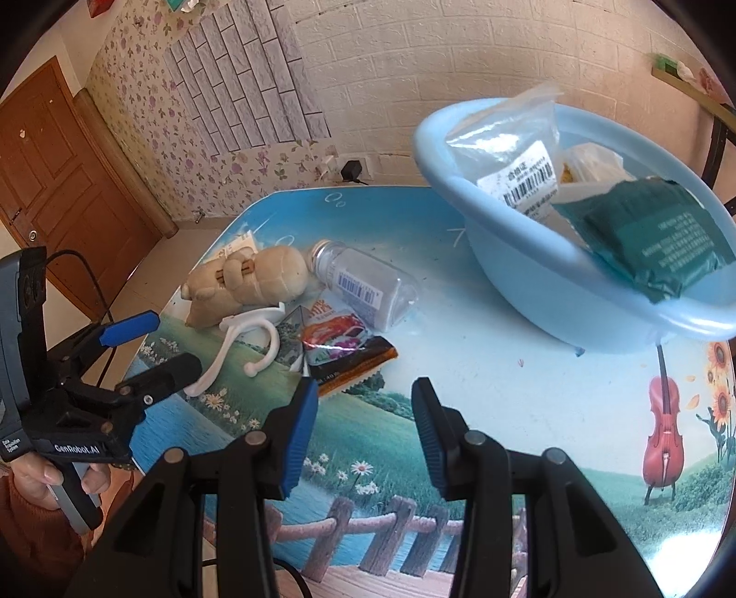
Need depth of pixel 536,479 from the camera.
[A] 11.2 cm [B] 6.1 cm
[B]
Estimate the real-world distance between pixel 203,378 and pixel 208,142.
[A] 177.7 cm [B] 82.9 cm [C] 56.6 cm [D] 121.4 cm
[D]
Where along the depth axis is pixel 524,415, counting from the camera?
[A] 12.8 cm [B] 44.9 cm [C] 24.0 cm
[A]
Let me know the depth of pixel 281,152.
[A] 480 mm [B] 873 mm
[B]
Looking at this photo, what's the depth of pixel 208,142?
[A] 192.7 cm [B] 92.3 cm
[B]
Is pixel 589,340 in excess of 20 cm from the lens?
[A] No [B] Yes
[A]
